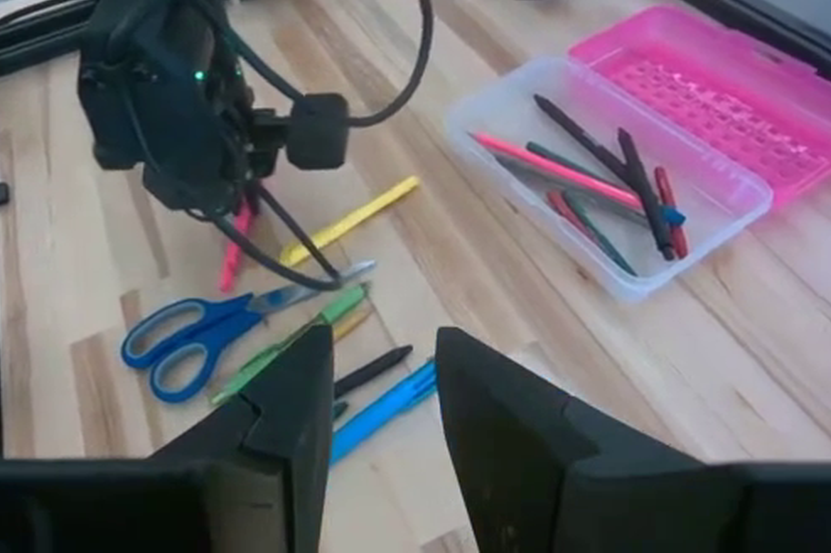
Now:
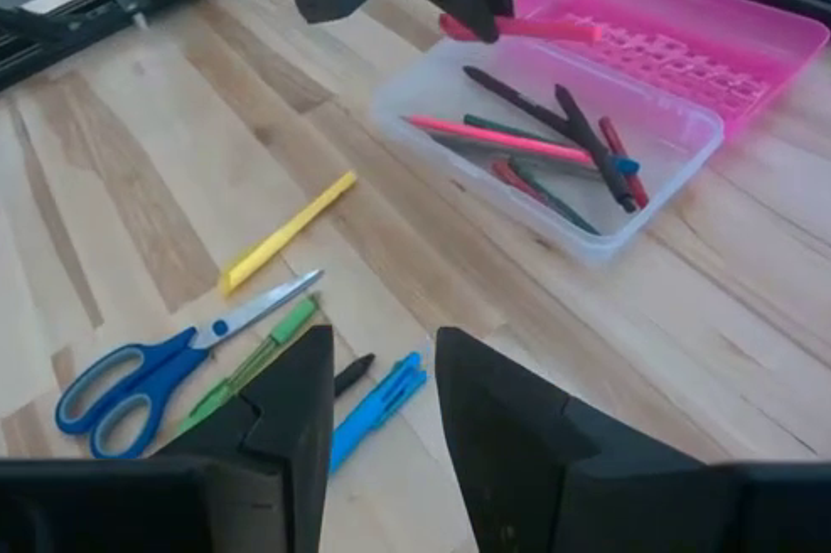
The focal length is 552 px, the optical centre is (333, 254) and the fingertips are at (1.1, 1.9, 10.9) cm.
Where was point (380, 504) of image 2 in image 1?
[399, 481]
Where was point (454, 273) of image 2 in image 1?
[495, 287]
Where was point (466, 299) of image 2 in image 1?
[502, 312]
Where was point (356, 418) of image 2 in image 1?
[387, 400]
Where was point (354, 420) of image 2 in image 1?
[386, 401]
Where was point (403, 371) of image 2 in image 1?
[434, 366]
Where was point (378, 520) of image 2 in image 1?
[396, 496]
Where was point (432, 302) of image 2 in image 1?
[471, 309]
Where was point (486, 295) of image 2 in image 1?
[522, 313]
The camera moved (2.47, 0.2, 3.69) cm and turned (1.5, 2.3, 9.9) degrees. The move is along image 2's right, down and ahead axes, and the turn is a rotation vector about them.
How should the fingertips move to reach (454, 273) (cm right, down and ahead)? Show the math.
Match in image 1: (495, 287)
Lens distortion: small
Corrected for the turn = (495, 287) rotated by (-1.5, -2.3, -9.9) degrees = (476, 275)
Shift in x = 476 - 454 = 22 px
Pixels from centre = 476 - 333 = 143 px
Depth = (focal length * move right - pixels from centre * move ahead) / shift = (552 * 2.47 - 143 * 3.69) / 22 = (1363.44 - 527.67) / 22 = 835.77 / 22 = 38.0 cm
Right of the camera = (x - centre x) * depth / focal length = (454 - 333) * 38.0 / 552 = 8.3 cm
Down from the camera = (y - centre y) * depth / focal length = (273 - 254) * 38.0 / 552 = 1.3 cm
From the fingertips = (right, down, depth) - fingertips = (8.3, 1.3, 38.0) - (1.1, 1.9, 10.9) = (7.2, -0.6, 27.1) cm
Between the fingers? no
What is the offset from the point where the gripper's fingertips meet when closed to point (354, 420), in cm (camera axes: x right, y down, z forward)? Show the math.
Match in image 1: (386, 401)
Lens distortion: small
Corrected for the turn = (386, 401) rotated by (-1.5, -2.3, -9.9) degrees = (390, 406)
Shift in x = 390 - 354 = 36 px
Pixels from centre = 390 - 333 = 57 px
Depth = (focal length * move right - pixels from centre * move ahead) / shift = (552 * 2.47 - 57 * 3.69) / 36 = (1363.44 - 210.33) / 36 = 1153.11 / 36 = 32.0 cm
Right of the camera = (x - centre x) * depth / focal length = (354 - 333) * 32.0 / 552 = 1.2 cm
Down from the camera = (y - centre y) * depth / focal length = (420 - 254) * 32.0 / 552 = 9.6 cm
From the fingertips = (right, down, depth) - fingertips = (1.2, 9.6, 32.0) - (1.1, 1.9, 10.9) = (0.1, 7.7, 21.1) cm
Between the fingers? no
